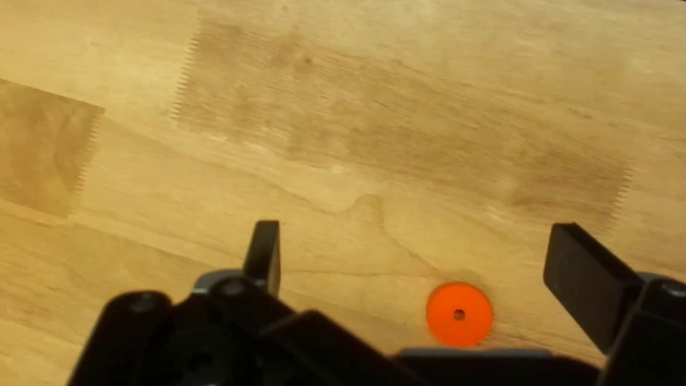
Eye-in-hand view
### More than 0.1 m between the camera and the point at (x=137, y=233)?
yes

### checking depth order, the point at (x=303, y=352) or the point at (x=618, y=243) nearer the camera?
point at (x=303, y=352)

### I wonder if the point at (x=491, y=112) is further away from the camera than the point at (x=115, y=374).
yes

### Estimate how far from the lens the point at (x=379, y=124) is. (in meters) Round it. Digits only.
0.31

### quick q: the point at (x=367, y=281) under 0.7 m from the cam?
yes

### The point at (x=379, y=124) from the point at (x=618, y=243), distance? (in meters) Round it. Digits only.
0.15

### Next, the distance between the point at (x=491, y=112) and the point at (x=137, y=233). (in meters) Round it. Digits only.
0.23

